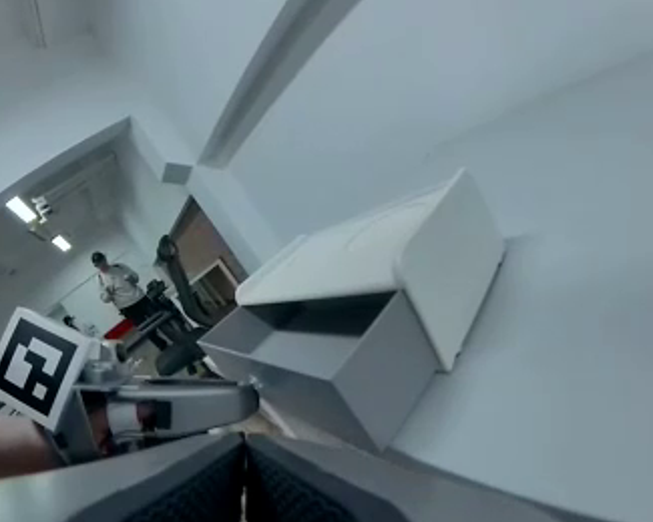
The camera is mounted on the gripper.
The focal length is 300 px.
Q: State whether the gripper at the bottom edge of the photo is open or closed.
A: The gripper looks closed, with its two fingers meeting at the bottom of the photo.
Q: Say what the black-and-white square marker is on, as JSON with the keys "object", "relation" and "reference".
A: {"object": "black-and-white square marker", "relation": "on", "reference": "white cube-like block"}
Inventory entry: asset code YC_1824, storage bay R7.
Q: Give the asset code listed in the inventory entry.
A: The asset code is YC_1824.
Q: Kindly provide the distance between the box at 376,249 and the surface at 5,239. Use meters. Tell me briefly.
A: 5.58 m or so.
Q: I want to know how far the surface at 232,396 is from the camera. Use meters. Answer in a sentence.
A: I'd estimate 0.20 m.
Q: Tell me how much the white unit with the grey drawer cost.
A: I can't tell what it cost, because the photo doesn't show its price.
